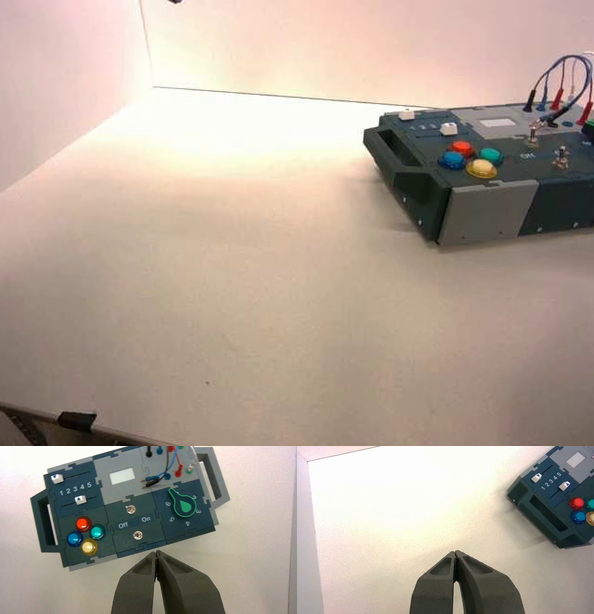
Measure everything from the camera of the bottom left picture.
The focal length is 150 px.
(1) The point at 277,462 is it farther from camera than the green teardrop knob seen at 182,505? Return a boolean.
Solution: True
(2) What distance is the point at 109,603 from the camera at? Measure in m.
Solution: 0.364 m.
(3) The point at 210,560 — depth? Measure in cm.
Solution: 36.6 cm.
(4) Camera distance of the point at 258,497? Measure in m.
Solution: 0.374 m.
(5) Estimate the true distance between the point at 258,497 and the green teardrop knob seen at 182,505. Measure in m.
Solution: 0.244 m.
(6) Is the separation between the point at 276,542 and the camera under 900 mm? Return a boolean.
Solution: True
